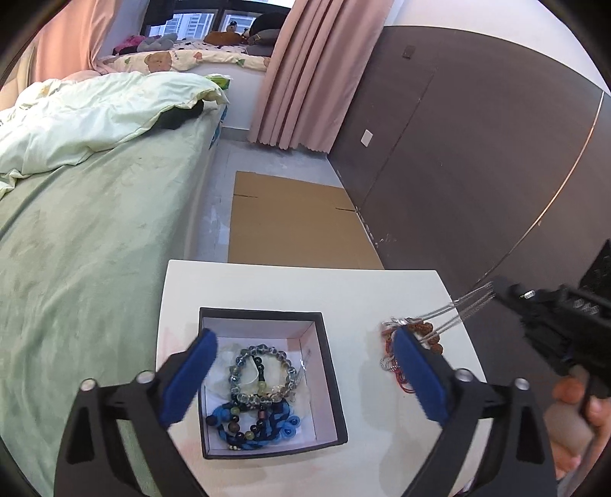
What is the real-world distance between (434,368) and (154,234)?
0.335 meters

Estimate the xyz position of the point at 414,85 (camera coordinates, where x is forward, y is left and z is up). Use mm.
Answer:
(816, -537, 864)

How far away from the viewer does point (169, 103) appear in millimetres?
435

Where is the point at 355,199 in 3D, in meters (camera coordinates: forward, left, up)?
(1.350, -0.298, 0.374)

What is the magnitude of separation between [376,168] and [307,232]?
20.80 inches

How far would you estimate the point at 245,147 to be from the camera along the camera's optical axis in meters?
1.466

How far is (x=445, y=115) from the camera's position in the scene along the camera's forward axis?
0.696 metres

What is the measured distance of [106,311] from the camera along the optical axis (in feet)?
0.598

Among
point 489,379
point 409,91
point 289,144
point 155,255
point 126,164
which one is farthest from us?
point 289,144

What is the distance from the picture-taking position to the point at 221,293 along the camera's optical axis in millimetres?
251

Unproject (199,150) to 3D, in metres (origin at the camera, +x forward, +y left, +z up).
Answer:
(0.497, 0.266, 0.278)

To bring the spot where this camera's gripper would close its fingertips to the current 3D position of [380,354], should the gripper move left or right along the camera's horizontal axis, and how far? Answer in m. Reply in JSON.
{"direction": "right", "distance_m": 0.093}

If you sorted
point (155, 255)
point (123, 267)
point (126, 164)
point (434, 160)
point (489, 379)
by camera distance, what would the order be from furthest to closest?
point (434, 160), point (489, 379), point (126, 164), point (155, 255), point (123, 267)

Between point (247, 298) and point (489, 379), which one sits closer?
point (247, 298)

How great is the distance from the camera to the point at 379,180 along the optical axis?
3.725 ft

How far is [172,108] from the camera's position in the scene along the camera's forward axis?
44.9cm

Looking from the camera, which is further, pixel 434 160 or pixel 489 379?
pixel 434 160

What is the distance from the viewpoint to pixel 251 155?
1.416 metres

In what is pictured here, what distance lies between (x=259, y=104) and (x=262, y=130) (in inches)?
7.60

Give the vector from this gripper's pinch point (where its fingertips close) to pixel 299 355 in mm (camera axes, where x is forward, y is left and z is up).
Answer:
(100, 6, -62)

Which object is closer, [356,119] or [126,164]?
[126,164]

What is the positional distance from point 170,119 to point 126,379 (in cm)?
61.9

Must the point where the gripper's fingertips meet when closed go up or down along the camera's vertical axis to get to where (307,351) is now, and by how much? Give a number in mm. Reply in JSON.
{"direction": "down", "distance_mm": 53}

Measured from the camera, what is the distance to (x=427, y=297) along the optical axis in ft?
1.162

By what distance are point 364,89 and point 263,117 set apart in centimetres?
70.2

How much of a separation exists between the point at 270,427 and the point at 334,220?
1115mm

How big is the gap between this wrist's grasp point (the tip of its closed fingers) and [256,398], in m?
0.098
